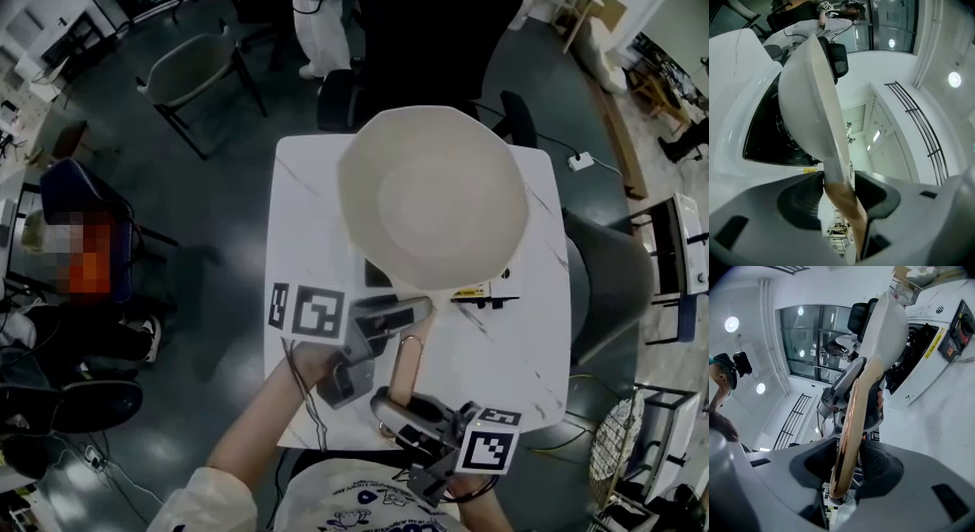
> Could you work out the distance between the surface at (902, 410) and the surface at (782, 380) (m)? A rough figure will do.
5.3 meters.
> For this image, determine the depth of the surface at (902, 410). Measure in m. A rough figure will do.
0.2 meters.
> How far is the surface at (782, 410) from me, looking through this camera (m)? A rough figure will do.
4.0 meters.
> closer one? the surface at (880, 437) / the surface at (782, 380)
The surface at (880, 437).
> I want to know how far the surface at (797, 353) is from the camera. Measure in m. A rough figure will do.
3.3 meters.
